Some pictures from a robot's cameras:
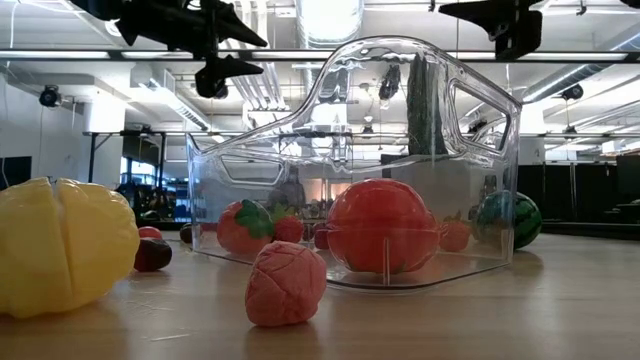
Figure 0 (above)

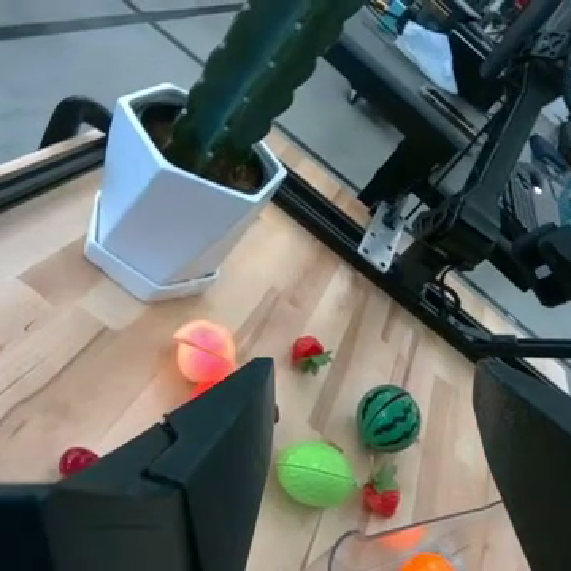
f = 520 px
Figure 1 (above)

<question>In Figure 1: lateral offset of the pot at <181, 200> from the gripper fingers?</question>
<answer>0.121 m to the left.</answer>
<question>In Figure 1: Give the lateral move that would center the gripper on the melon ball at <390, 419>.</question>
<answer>0.046 m to the right.</answer>
